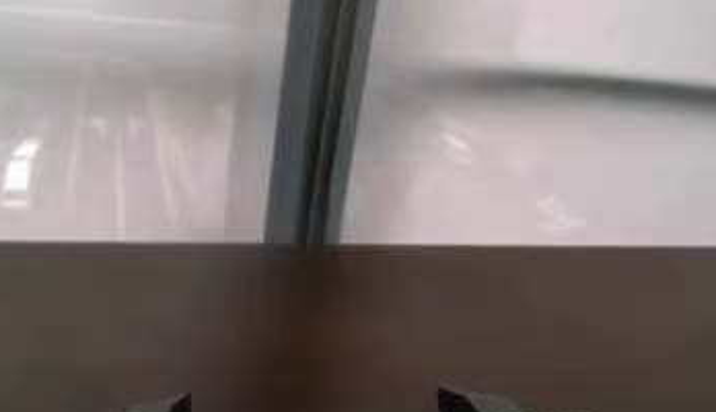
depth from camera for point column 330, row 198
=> It's 32.0 in away.
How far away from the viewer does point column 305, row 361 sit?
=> Looks like 18.9 in.
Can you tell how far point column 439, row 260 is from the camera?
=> The camera is 25.6 in from point column 439, row 260.
